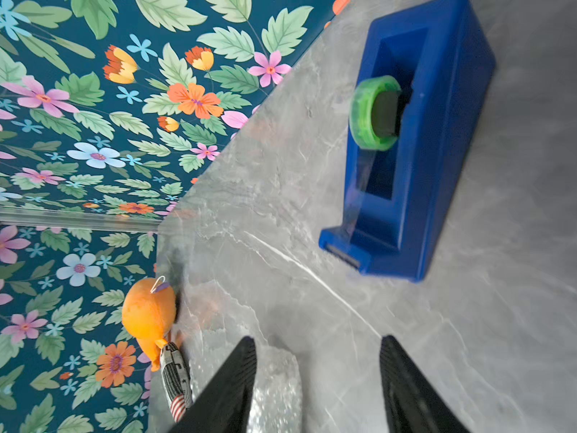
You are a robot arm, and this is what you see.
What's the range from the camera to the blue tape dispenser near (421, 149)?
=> 4.9 inches
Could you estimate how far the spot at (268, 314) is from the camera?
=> 12.4 inches
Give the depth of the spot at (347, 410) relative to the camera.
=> 8.3 inches
